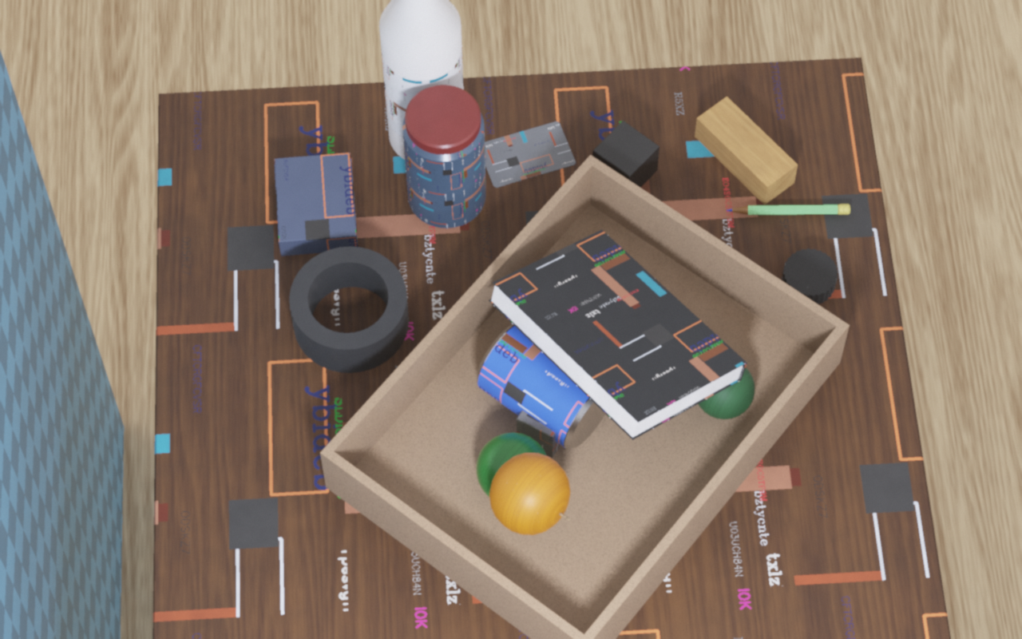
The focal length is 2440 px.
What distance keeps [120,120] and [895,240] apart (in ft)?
3.517

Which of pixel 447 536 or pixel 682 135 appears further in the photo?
pixel 682 135

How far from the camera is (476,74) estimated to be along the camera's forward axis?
3.399 meters

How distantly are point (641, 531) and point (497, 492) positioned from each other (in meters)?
0.166

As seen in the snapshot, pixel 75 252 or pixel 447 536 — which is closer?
pixel 447 536

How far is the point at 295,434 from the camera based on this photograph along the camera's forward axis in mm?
2278

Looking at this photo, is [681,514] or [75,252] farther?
[75,252]

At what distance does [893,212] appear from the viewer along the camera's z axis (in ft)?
10.798

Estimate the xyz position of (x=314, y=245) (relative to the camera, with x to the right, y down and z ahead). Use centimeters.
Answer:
(-19.0, -7.1, 235.7)

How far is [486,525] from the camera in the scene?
2230 millimetres

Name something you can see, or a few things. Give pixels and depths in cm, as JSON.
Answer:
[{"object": "pencil", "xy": [793, 209], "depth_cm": 238.1}]

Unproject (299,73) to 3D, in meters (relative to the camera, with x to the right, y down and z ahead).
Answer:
(-0.295, -0.343, 3.401)

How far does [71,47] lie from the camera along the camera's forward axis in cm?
342.3

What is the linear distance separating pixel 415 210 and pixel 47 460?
19.44 inches

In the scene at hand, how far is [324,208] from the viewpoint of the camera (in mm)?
2362

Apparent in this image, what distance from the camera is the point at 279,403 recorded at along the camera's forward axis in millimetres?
2293

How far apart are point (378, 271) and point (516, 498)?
0.302 m

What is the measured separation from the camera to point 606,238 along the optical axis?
2299 millimetres
